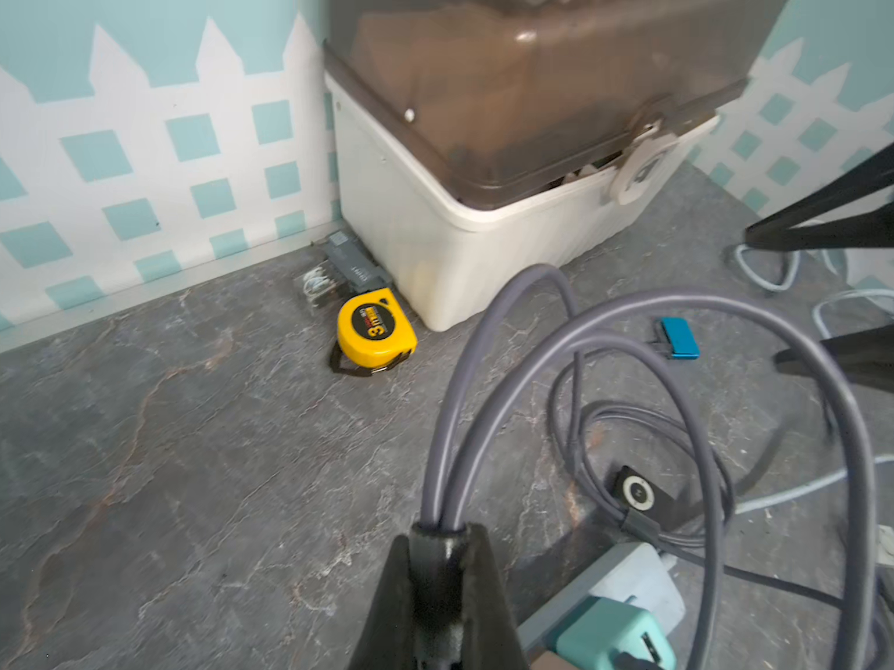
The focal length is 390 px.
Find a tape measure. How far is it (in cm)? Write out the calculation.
Pixel: (376, 340)
Edge pixels: (354, 297), (380, 371)
Apparent size = √((380 − 354)² + (371 − 297)²) = 78 px
Real size ≈ 6.0 cm
Distance from the camera = focal length × real size ÷ apparent size = 390 × 6.0 ÷ 78 = 30.0 cm
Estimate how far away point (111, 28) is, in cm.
22.5
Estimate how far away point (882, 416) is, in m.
0.390
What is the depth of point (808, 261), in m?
0.512
